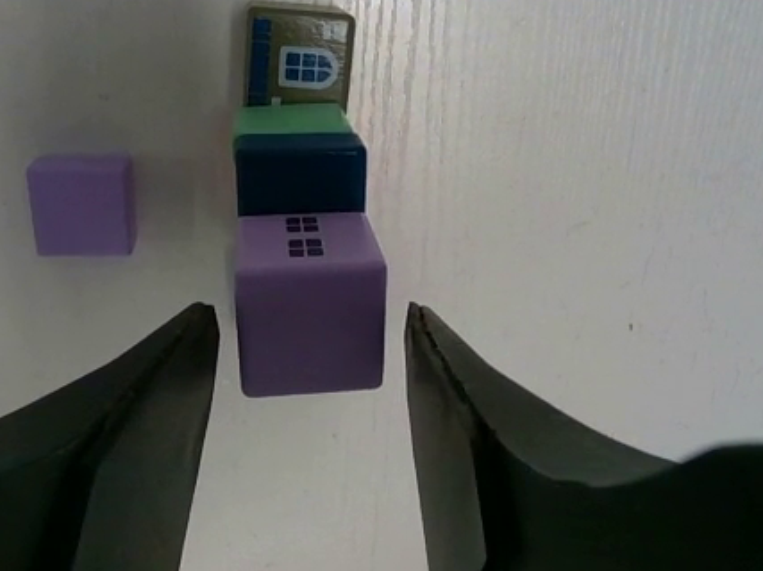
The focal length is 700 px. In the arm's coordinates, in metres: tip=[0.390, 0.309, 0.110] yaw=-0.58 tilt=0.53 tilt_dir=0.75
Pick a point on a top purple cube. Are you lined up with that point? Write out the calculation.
Top purple cube: pixel (308, 304)
Where the gripper would land: (310, 318)
Gap right in the picture ≈ -0.001 m
Gap up in the picture ≈ 0.009 m
Picture right, in the arm's axes = (cos(yaw), sin(yaw)) = (cos(-0.58), sin(-0.58)) = (0.836, -0.548)
Picture up, in the arm's axes = (-sin(yaw), cos(yaw)) = (0.548, 0.836)
Move = gap right × picture right + gap up × picture up = -0.001 × (0.836, -0.548) + 0.009 × (0.548, 0.836) = (0.004, 0.008) m
Goal = tip + move = (0.390, 0.309) + (0.004, 0.008) = (0.394, 0.317) m
Distance to move = √(0.004² + 0.008²) = 0.009 m
Lined up (within 0.02 m)? 0.009 < 0.02, so yes
